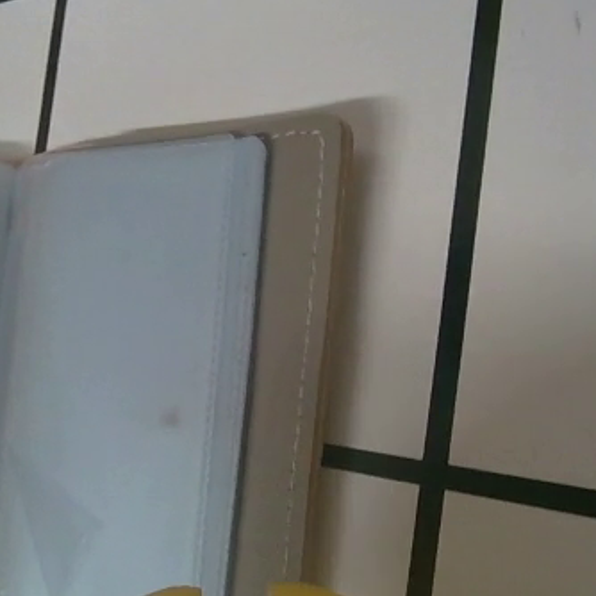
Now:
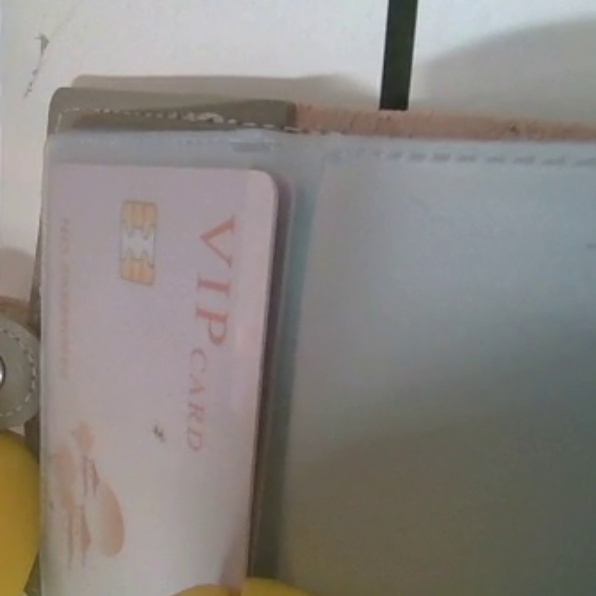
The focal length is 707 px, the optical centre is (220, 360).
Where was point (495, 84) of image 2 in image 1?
[74, 116]
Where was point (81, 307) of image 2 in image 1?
out of view
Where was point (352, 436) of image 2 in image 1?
out of view
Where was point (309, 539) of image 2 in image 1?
out of view
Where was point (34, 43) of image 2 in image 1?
out of view
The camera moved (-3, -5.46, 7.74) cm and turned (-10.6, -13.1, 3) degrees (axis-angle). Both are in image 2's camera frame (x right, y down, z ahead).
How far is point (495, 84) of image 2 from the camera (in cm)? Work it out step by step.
In image 1: (74, 116)
Lens distortion: small
With the camera's turn undone = (74, 116) rotated by (10.6, 13.1, -3) degrees = (216, -30)
Parallax in x = 216 - 495 = -279 px
Pixels from centre = 216 - 220 = -4 px
Depth = (focal length * move right - pixels from centre * move ahead) / parallax = (707 * (-3) - (-4) * 7.74) / (-279) = (-2121 - (-30.96)) / (-279) = -2090.04 / (-279) = 7.5 cm
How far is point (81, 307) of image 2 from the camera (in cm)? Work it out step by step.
In image 1: out of view, so can't triangulate
Depth ~ 11.2 cm
